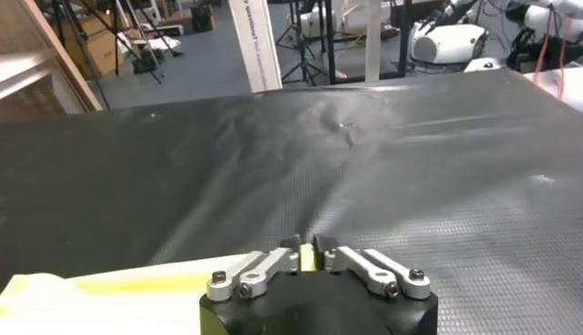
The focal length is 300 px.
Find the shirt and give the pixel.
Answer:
[109, 292]

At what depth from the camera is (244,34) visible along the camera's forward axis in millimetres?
1011
